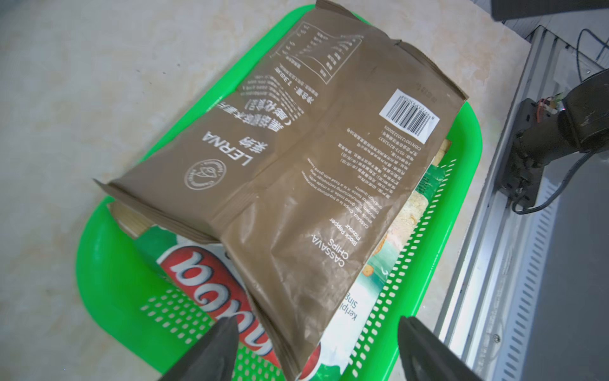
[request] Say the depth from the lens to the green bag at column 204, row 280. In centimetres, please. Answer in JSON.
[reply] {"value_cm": 14.6}
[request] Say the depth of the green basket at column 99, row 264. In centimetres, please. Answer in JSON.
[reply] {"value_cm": 16.0}
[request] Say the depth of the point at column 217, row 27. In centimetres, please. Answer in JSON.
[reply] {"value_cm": 32.3}
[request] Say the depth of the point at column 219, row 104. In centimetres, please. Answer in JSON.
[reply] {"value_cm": 18.9}
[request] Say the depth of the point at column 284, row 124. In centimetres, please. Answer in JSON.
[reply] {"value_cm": 18.0}
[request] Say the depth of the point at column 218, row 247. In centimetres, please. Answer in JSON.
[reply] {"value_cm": 14.4}
